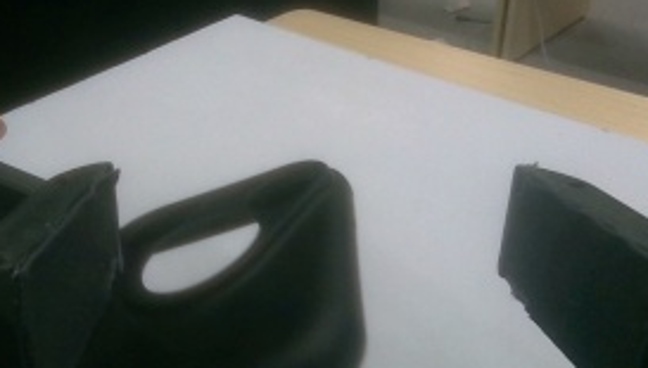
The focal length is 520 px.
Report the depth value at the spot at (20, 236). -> Depth: 6.5cm.
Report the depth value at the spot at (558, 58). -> Depth: 182.0cm.
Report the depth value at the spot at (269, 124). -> Depth: 39.6cm.
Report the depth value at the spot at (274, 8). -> Depth: 159.1cm.
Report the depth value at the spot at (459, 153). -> Depth: 35.4cm.
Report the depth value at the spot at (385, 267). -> Depth: 28.0cm.
